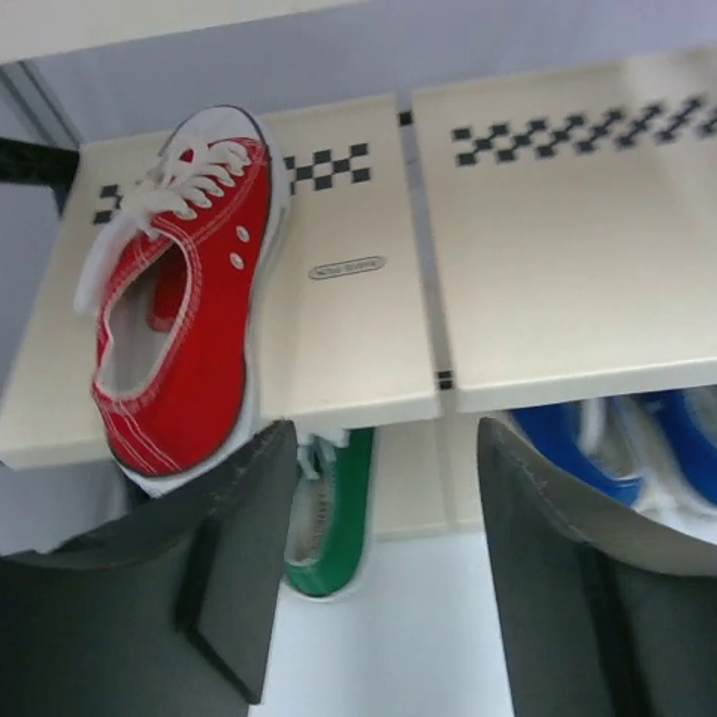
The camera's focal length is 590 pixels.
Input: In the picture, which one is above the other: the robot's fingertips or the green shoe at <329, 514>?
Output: the robot's fingertips
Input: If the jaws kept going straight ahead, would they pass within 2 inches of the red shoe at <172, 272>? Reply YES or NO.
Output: NO
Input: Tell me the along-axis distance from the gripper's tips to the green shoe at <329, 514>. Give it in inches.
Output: 3.7 inches
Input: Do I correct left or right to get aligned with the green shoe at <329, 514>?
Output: left
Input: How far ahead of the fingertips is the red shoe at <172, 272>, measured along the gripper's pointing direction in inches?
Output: 4.9 inches
